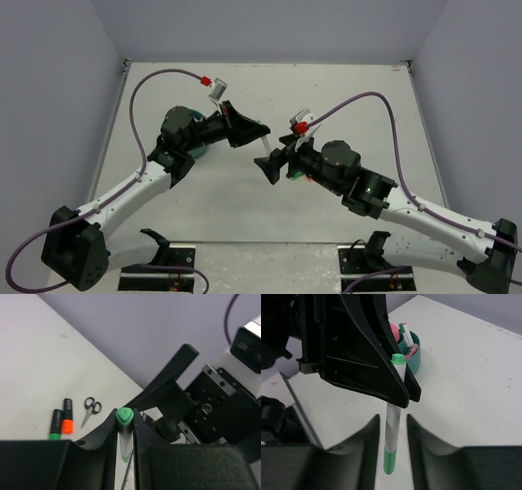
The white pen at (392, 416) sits 1.3 cm from the gripper's fingertips.
